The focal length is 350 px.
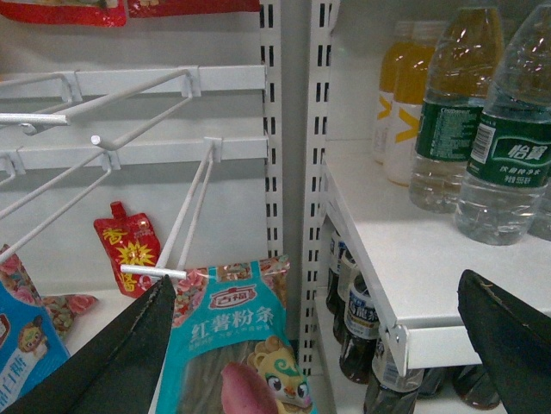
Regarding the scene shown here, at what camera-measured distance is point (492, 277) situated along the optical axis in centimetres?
28.6

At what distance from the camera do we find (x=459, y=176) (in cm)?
35.0

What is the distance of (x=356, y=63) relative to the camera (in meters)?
0.481

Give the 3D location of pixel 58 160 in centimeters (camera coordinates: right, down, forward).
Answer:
(-31.6, -7.8, 47.2)

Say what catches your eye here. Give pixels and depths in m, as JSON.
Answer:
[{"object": "teal packet", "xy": [245, 346], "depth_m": 0.457}]

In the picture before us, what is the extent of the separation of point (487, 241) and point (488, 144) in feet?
0.311

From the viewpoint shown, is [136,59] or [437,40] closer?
[437,40]

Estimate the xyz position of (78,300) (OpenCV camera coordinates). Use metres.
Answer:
(-0.338, 0.136, 0.557)

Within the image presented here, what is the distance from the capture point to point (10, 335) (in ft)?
1.105

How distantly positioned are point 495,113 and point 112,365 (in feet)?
1.039

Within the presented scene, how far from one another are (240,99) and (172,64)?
0.099m

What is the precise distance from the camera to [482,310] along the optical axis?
9.0 centimetres

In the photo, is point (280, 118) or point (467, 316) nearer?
point (467, 316)

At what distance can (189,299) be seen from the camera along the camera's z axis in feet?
1.903

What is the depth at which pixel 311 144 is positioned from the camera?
1.773ft

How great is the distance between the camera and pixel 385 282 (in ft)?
0.925

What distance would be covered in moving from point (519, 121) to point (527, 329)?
25.3 cm

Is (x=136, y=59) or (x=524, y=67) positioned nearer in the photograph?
(x=524, y=67)
